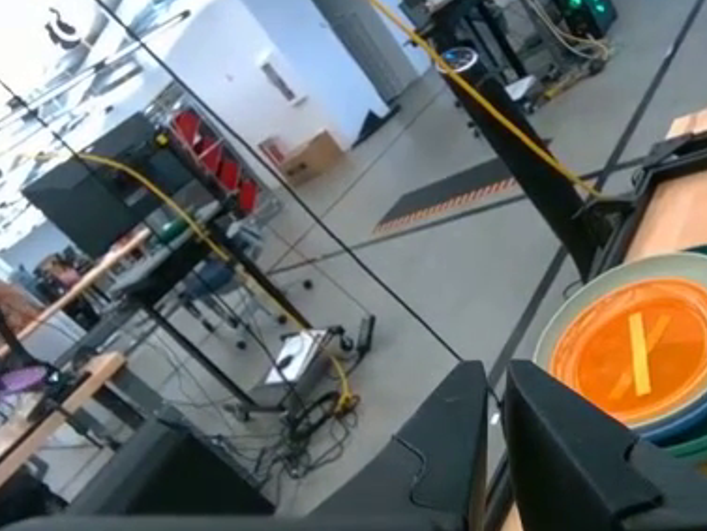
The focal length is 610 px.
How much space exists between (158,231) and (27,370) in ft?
2.729

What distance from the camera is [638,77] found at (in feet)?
12.643

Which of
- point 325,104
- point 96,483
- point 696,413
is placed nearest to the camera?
point 696,413

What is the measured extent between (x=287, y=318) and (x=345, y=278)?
58.1 cm

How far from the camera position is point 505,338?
8.362 feet

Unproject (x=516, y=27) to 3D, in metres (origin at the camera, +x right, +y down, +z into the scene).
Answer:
(1.484, -2.167, 5.396)

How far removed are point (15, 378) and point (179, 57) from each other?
4553mm

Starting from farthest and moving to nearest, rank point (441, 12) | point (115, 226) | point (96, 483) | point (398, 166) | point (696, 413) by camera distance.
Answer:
point (398, 166) > point (441, 12) > point (115, 226) > point (96, 483) > point (696, 413)

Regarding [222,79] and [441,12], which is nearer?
[441,12]

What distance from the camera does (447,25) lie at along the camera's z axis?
193.69 inches

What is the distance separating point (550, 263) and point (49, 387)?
228.8 cm

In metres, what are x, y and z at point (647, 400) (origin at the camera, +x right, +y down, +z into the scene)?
(0.236, 0.108, 0.454)

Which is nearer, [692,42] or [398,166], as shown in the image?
[692,42]

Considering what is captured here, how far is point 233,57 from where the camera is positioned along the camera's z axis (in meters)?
6.762

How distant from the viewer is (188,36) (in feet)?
21.726

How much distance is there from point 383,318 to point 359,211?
2.274 meters

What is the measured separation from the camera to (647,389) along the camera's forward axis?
463 mm

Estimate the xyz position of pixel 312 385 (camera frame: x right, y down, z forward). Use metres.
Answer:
(-0.212, 0.655, 3.370)

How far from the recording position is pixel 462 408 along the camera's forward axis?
0.079 metres

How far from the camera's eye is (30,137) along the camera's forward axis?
5.654 m

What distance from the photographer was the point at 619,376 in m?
0.493

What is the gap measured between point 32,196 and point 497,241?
2.215 metres

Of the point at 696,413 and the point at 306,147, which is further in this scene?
the point at 306,147
